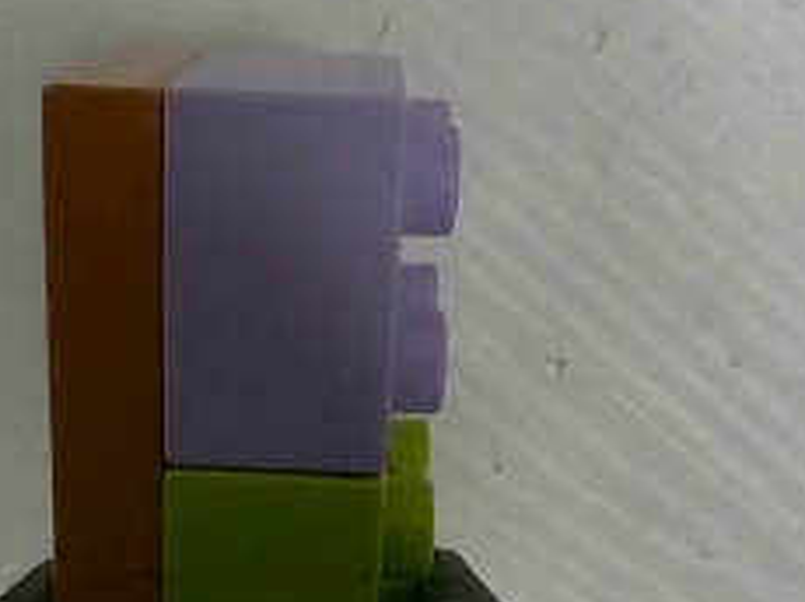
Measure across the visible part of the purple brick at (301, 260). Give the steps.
Actual span ≈ 1.9 cm
Edge pixels: (166, 260), (397, 260)
Span in pixels = 397 - 166 = 231 px
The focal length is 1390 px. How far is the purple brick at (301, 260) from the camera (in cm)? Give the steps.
Distance from the camera = focal length · actual span / span in pixels = 1390 · 1.9 / 231 = 11.4 cm
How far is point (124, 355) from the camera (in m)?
0.116
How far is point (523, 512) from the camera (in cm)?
17.7
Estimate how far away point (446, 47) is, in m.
0.161
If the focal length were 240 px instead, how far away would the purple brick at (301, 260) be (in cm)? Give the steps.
Distance from the camera = focal length · actual span / span in pixels = 240 · 1.9 / 231 = 2.0 cm
